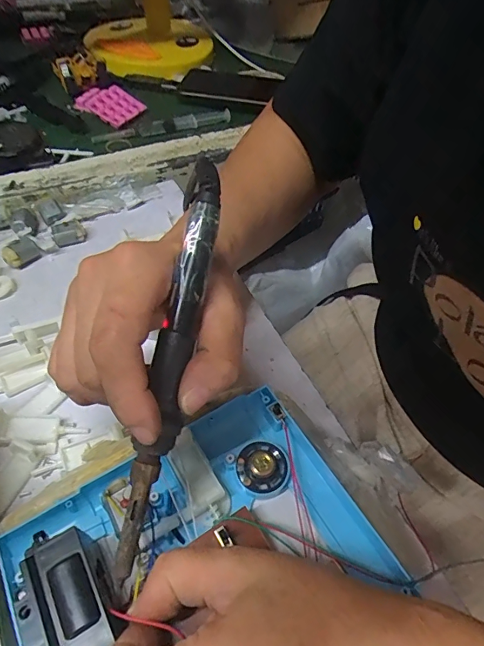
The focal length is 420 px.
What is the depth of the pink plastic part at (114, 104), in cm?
53.3
